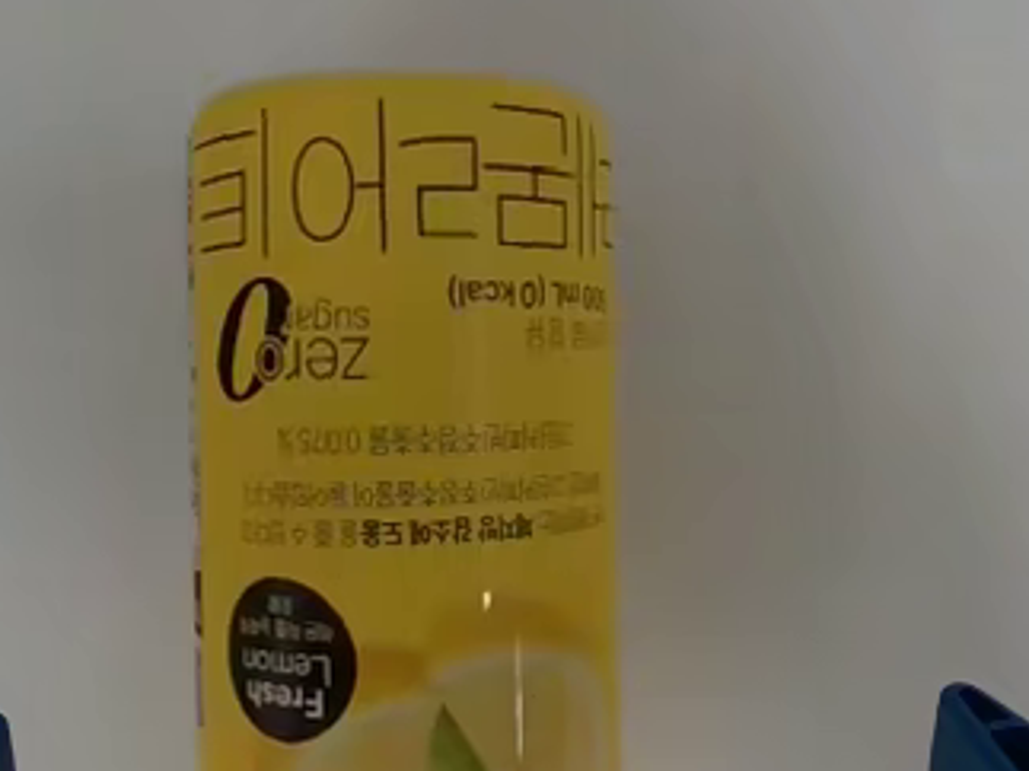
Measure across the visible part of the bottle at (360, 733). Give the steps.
Physical size: about 5.9 cm
Edge pixels: (201, 736), (619, 730)
Size in the image = sqrt((619 - 201)^2 + (736 - 730)^2) = 418 px
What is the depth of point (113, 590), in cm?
23.0
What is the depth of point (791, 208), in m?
0.22
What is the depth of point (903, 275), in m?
0.21
